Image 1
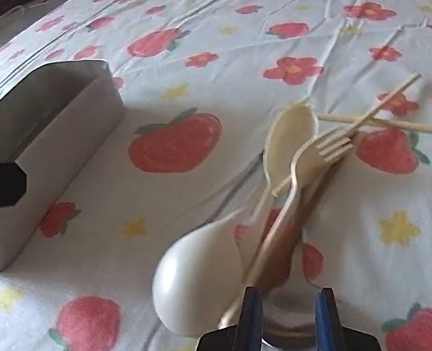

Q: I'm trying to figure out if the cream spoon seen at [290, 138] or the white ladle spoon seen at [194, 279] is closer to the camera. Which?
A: The white ladle spoon.
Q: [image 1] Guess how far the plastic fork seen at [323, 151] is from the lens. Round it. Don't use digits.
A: Twenty-six centimetres.
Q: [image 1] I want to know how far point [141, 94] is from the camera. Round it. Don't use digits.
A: Forty centimetres.
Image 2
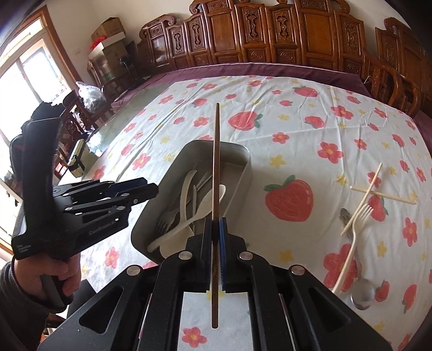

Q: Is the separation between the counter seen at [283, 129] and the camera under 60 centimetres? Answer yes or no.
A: Yes.
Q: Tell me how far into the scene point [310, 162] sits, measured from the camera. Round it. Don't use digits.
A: Twenty-seven centimetres.
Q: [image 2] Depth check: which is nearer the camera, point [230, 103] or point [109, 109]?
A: Point [230, 103].
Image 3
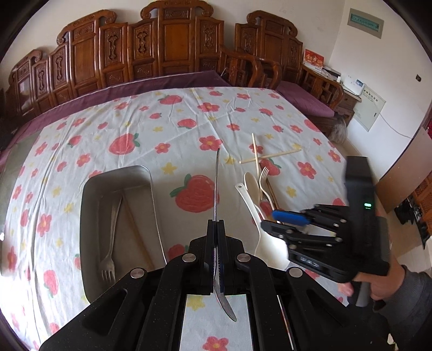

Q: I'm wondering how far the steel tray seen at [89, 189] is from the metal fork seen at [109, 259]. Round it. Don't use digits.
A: Twelve centimetres.
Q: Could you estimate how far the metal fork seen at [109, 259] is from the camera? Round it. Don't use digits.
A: Nineteen centimetres.
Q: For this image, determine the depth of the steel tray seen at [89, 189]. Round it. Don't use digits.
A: Twenty-two centimetres.
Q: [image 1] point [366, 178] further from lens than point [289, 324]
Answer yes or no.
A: Yes.
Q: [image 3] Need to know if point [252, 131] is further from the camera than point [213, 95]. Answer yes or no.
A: No.
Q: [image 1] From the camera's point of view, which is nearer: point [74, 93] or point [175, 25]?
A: Point [74, 93].
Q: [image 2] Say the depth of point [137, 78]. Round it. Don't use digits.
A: One hundred forty-two centimetres.
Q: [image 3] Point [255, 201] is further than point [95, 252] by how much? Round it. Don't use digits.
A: Ten centimetres.
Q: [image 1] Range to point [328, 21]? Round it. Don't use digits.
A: Forty-five centimetres.
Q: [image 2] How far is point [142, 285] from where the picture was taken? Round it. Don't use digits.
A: Six centimetres.
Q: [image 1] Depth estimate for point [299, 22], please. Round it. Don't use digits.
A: Forty-six centimetres.
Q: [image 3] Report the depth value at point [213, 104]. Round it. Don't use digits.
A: Fifty centimetres.
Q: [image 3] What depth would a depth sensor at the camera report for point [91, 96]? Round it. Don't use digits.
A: Seventy-six centimetres.
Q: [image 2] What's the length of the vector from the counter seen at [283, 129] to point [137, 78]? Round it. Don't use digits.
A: One hundred eighty-one centimetres.
